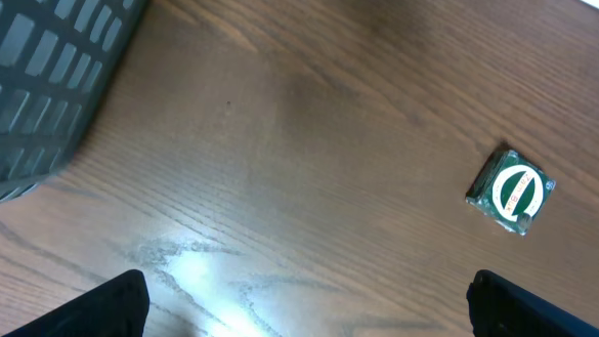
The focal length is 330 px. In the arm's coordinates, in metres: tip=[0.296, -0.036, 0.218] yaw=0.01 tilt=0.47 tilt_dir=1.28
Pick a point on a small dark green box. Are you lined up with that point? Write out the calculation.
Small dark green box: pixel (511, 191)
Going straight down, the gripper lands at: (269, 205)
Gap right in the picture ≈ 0.237 m
Gap up in the picture ≈ 0.015 m
Picture right, in the arm's axes = (cos(yaw), sin(yaw)) = (cos(0.01), sin(0.01)) = (1.000, 0.010)
Picture up, in the arm's axes = (-sin(yaw), cos(yaw)) = (-0.010, 1.000)
Move = gap right * picture right + gap up * picture up = 0.237 * (1.000, 0.010) + 0.015 * (-0.010, 1.000) = (0.237, 0.017) m
New position = tip + move = (0.296, -0.036) + (0.237, 0.017) = (0.533, -0.019) m
Distance to move = sqrt(0.237^2 + 0.017^2) = 0.238 m
Lined up (within 0.02 m)? 0.238 >= 0.02, so no
